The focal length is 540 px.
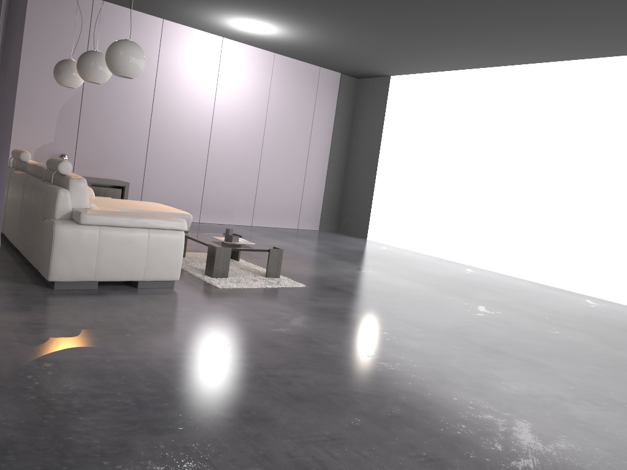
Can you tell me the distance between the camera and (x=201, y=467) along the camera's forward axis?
176cm

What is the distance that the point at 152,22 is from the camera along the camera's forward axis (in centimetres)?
794

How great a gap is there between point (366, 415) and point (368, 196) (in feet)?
25.7

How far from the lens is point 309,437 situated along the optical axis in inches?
81.0

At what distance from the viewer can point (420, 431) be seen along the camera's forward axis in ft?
7.39

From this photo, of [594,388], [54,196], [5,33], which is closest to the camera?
[5,33]

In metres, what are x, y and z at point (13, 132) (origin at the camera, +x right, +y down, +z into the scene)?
(-3.89, -0.98, 7.04)

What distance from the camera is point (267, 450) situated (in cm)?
192

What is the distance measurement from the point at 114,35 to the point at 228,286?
194 inches

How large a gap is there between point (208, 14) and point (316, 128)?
10.5 ft

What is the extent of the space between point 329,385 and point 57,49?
651 centimetres

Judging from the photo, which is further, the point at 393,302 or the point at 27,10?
the point at 27,10

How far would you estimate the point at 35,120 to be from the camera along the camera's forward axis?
718 cm

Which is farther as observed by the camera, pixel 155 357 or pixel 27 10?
pixel 27 10

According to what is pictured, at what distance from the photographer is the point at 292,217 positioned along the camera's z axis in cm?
994

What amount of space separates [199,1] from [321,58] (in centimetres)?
277

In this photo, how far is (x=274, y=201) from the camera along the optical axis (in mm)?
9646

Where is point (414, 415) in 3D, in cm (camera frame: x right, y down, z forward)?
(45, 92, 240)

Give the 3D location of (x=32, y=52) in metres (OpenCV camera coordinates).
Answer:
(-3.65, -2.03, 7.05)

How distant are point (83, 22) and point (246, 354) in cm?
623

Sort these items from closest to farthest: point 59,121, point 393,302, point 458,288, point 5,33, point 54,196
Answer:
point 5,33 < point 54,196 < point 393,302 < point 458,288 < point 59,121

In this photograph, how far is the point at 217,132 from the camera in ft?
28.9

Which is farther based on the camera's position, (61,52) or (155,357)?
(61,52)
